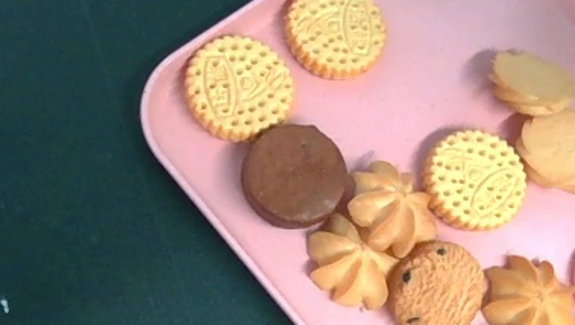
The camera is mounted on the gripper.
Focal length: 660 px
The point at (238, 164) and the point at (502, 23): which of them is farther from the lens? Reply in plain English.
Of the point at (238, 164) and the point at (502, 23), the one farther from the camera is the point at (502, 23).
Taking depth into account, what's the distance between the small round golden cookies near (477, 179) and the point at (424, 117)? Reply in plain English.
The distance of the small round golden cookies near (477, 179) from the point at (424, 117) is about 0.039 m.
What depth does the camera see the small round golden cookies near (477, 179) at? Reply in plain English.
Seen from the camera, the small round golden cookies near (477, 179) lies at a depth of 0.296 m.
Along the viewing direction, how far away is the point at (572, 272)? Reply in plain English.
Along the camera's viewing axis, the point at (572, 272) is 0.301 m out.
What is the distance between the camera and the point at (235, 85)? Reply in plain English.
Relative to the camera, the point at (235, 85) sits at a depth of 0.290 m.
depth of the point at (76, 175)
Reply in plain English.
From the viewpoint of this photo, the point at (76, 175) is 0.276 m away.
